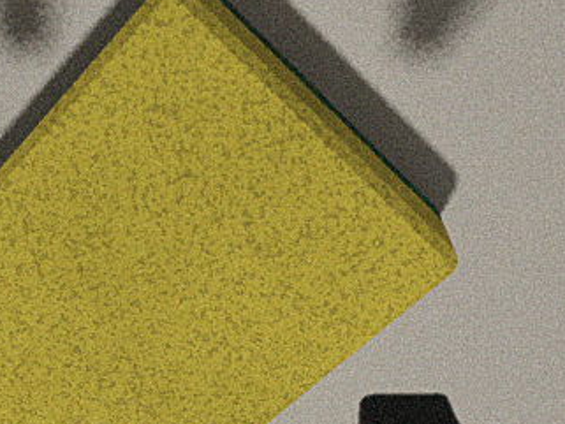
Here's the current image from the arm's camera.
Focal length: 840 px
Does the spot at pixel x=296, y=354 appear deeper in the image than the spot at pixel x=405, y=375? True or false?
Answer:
false
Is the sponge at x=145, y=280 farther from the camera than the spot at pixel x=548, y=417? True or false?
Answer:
false
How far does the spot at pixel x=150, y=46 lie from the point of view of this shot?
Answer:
139 mm
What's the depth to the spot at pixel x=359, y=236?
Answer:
152 mm
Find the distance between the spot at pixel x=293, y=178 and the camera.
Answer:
148 mm
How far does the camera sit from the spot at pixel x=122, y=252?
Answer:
153 mm
